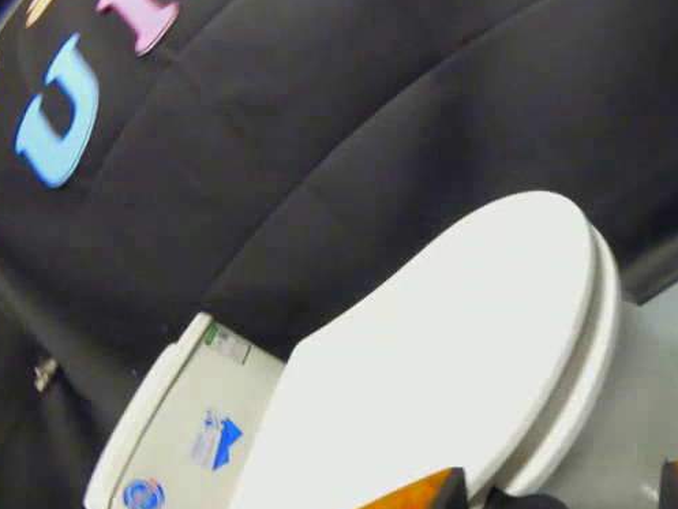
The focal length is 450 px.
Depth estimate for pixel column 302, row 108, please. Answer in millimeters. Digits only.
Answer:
691
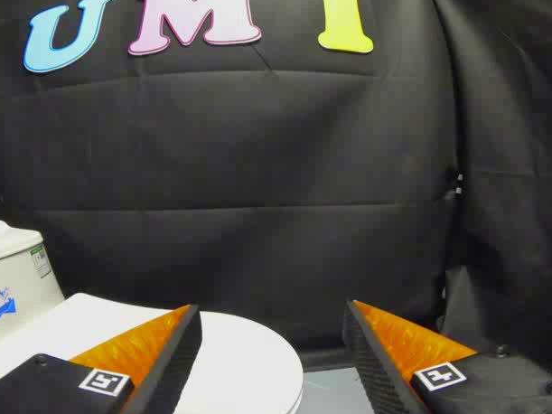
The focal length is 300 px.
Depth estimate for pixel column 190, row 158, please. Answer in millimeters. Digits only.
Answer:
683
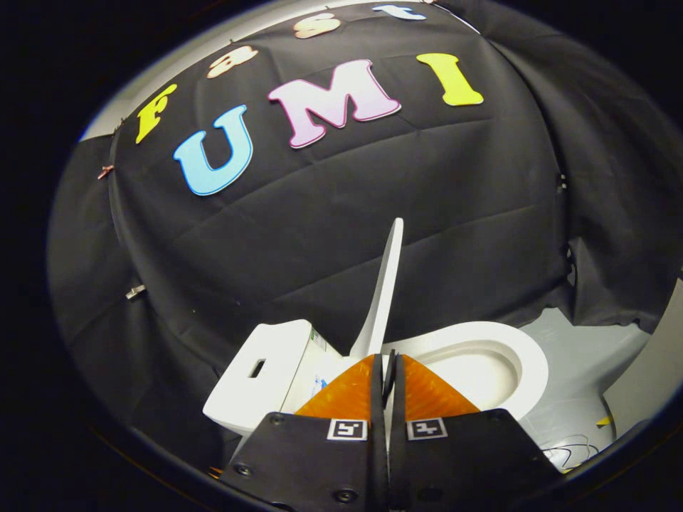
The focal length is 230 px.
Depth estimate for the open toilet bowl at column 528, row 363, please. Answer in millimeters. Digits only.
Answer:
294
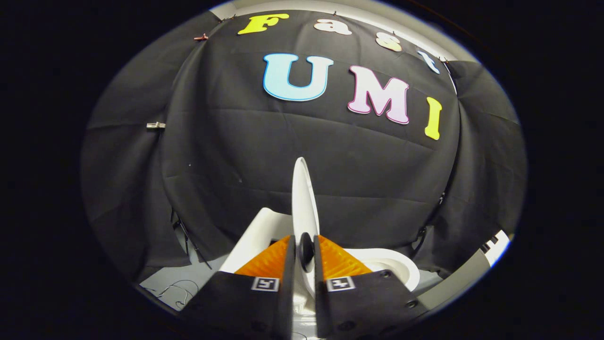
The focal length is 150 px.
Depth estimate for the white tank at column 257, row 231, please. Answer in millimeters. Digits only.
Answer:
378
